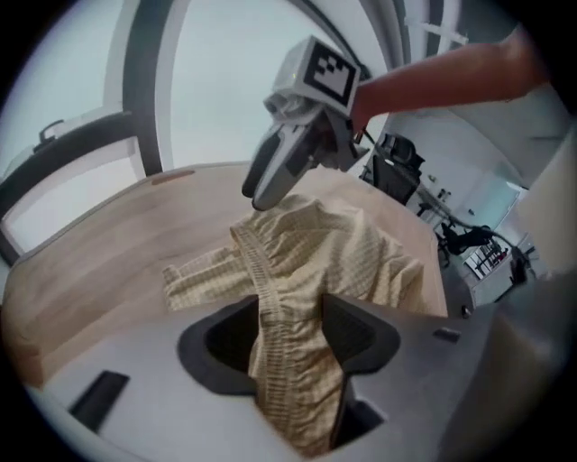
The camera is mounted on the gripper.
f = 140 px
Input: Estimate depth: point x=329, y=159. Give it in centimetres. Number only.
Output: 16.4
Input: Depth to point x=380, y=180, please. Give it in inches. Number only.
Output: 43.8
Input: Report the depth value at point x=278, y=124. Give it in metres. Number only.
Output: 0.146
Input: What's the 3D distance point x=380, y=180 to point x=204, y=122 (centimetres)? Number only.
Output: 142.0
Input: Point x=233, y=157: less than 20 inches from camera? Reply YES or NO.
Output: NO
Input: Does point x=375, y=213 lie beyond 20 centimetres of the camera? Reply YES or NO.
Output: YES
